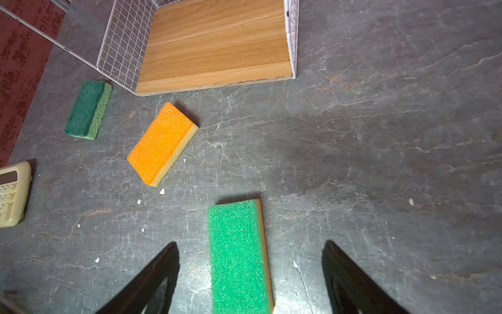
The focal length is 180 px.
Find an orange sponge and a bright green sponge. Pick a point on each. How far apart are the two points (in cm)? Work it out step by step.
Orange sponge: pixel (161, 143), depth ≈ 28.0 cm
Bright green sponge: pixel (238, 255), depth ≈ 20.8 cm
Offset across the image ≈ 17.9 cm
Depth offset = 28.0 - 20.8 = 7.2 cm
Distance = √(offset across the image² + depth offset²) = √(17.9² + 7.2²) = 19.3 cm
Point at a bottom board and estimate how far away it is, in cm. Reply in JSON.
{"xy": [217, 43], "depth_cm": 29.8}
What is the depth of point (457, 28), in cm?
20.6
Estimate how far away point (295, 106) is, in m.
0.246
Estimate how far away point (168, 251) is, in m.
0.086
